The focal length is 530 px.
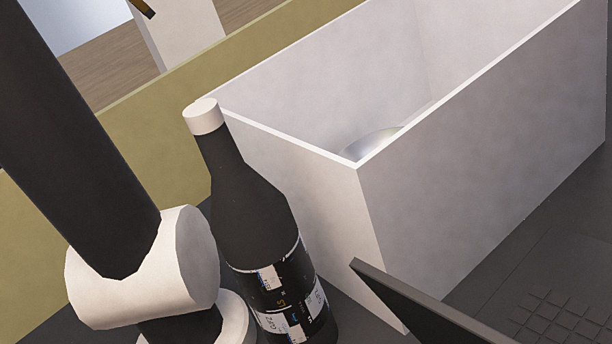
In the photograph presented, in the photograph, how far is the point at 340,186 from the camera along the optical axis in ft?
1.58

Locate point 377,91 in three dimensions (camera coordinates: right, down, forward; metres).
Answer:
(0.113, -0.128, 0.845)

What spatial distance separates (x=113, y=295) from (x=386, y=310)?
27.4 centimetres

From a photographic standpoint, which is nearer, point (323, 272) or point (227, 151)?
point (227, 151)

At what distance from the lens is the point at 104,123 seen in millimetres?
1061

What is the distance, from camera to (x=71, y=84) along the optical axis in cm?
42.2

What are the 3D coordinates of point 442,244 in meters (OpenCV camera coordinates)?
(0.141, 0.075, 0.553)

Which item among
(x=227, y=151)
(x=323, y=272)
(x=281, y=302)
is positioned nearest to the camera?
(x=227, y=151)

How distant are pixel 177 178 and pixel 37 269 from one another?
33.4 cm

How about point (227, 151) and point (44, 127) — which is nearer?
point (44, 127)

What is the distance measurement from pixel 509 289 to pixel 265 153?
29.4 centimetres

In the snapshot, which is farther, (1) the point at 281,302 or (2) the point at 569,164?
(2) the point at 569,164

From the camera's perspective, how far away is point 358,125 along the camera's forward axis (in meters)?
0.84

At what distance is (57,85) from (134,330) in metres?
0.39

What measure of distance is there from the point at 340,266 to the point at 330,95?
29.2cm

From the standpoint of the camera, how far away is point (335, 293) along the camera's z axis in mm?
636

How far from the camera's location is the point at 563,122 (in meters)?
0.63

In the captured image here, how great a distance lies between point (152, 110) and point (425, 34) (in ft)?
1.93

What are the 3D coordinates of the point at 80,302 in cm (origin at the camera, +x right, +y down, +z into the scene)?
(-21.4, 12.4, 50.7)

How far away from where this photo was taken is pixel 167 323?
540 millimetres

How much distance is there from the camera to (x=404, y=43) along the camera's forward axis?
851 millimetres

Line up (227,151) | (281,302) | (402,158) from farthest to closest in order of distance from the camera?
1. (281,302)
2. (402,158)
3. (227,151)

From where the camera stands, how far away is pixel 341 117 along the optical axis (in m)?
0.81
